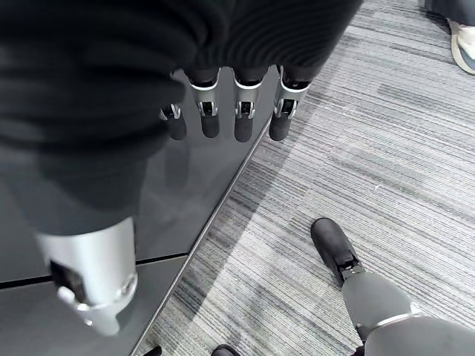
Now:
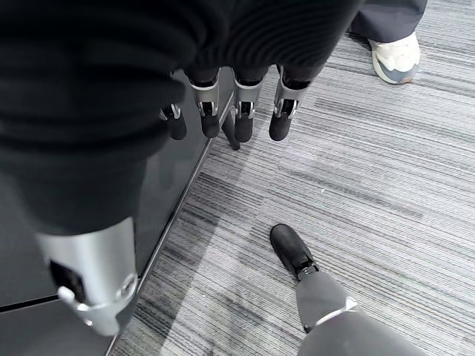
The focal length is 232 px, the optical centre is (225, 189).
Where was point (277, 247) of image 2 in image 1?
[319, 241]
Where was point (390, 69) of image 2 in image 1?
[473, 57]
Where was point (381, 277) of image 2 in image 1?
[432, 286]
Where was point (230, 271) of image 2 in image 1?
[265, 259]
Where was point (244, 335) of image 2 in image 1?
[274, 324]
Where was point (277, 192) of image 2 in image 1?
[324, 184]
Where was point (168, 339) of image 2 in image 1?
[197, 315]
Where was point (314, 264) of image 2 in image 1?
[359, 264]
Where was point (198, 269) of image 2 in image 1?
[232, 252]
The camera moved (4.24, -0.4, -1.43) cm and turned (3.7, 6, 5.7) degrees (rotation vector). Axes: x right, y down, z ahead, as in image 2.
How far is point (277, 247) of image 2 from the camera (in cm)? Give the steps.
In image 1: (319, 241)
Lens distortion: small
With the camera's turn undone = (319, 241) rotated by (-3.7, -6, -5.7) degrees = (298, 246)
Shift in x = 298 - 277 = 21 px
Pixels from centre = 298 - 225 = 73 px
Depth = (focal length * move right - pixels from centre * move ahead) / shift = (232 * 4.24 - 73 * (-1.43)) / 21 = (983.68 - (-104.39)) / 21 = 1088.07 / 21 = 51.8 cm
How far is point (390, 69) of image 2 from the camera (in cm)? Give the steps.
In image 1: (473, 57)
Lens distortion: too large to triangulate
Depth ≈ 56.5 cm
